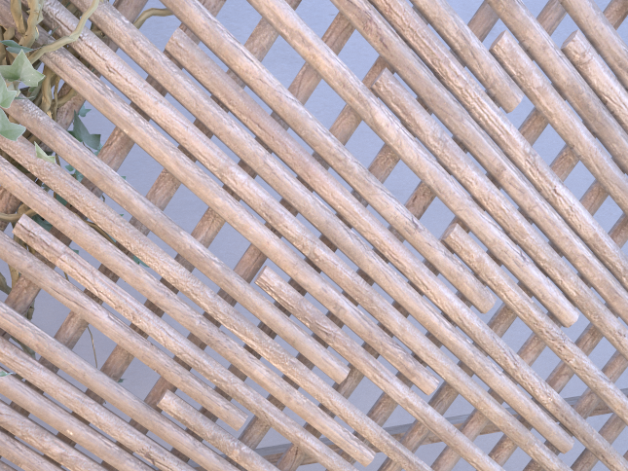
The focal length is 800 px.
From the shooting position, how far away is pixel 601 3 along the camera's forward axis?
9.07 feet

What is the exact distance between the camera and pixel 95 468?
4.04 ft

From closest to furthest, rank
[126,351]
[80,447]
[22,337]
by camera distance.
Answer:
[22,337] < [126,351] < [80,447]

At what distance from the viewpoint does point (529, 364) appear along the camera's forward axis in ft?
4.78

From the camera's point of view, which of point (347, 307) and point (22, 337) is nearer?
point (22, 337)

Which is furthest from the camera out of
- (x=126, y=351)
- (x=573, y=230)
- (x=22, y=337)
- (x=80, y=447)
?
(x=80, y=447)

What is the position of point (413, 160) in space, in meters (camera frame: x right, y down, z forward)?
(0.15, -0.10, 1.35)

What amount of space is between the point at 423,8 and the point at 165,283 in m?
0.53

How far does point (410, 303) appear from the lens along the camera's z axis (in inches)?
53.0

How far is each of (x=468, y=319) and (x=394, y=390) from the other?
164mm

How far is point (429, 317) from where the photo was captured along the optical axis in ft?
4.43

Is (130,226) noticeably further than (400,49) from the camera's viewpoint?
No

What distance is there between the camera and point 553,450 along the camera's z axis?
146 cm

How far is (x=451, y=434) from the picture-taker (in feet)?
4.44

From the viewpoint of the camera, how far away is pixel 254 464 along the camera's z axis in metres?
1.28

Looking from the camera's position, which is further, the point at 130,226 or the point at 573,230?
the point at 573,230

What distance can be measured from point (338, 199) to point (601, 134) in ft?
1.44

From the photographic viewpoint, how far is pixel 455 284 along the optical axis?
4.49ft

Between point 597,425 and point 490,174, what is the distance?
5.50ft

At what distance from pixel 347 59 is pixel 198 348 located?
5.11 ft

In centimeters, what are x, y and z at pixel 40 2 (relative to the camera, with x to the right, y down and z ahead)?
(-34, -26, 124)

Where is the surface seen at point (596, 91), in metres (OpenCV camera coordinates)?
(0.44, -0.21, 1.43)

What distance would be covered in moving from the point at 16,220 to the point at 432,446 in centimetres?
178
